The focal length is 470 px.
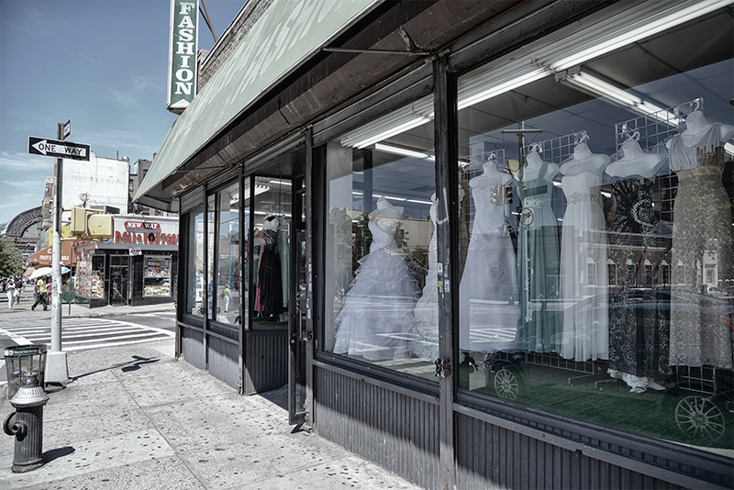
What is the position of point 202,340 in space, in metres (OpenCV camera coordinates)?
(-3.08, 1.79, 8.81)

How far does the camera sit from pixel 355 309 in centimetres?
516

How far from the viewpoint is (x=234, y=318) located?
24.6 ft

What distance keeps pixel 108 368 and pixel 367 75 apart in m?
8.15

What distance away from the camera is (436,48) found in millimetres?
3396

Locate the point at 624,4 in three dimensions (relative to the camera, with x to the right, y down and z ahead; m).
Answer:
(1.40, -1.31, 2.57)

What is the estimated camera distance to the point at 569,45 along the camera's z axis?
9.56 ft

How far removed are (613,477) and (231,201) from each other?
22.6ft

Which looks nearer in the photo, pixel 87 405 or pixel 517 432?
pixel 517 432

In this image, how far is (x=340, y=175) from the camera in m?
5.27

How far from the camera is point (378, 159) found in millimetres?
5008

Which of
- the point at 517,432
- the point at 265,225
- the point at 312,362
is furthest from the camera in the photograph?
the point at 265,225

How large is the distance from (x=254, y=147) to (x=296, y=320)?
2.24 metres

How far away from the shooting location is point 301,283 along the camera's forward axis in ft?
18.5

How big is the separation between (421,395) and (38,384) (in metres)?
3.63

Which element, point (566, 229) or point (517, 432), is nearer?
point (517, 432)

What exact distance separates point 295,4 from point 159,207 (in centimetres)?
864

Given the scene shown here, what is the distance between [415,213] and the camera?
15.0 ft

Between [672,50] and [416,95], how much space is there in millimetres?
1760

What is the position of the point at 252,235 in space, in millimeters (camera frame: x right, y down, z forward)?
(-1817, -153, 7504)

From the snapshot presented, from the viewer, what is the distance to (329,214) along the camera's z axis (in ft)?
17.3

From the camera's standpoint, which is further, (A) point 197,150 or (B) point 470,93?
(A) point 197,150

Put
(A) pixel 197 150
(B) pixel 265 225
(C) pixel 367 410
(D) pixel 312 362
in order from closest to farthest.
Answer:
(C) pixel 367 410, (D) pixel 312 362, (A) pixel 197 150, (B) pixel 265 225
